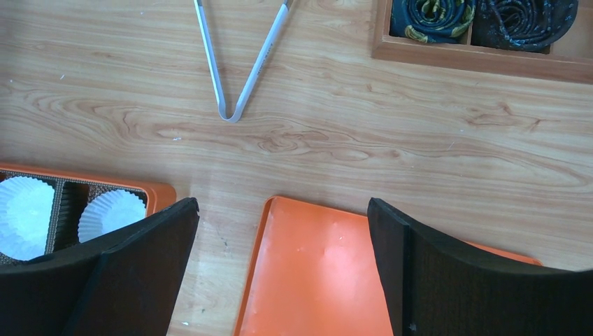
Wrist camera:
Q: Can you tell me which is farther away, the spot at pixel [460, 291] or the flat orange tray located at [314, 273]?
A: flat orange tray located at [314, 273]
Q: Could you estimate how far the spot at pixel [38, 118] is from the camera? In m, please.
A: 0.367
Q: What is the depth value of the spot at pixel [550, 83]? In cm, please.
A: 35.0
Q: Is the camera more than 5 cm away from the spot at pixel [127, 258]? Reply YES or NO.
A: YES
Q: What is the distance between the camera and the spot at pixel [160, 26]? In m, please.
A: 0.367
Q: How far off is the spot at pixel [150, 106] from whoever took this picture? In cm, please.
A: 36.3
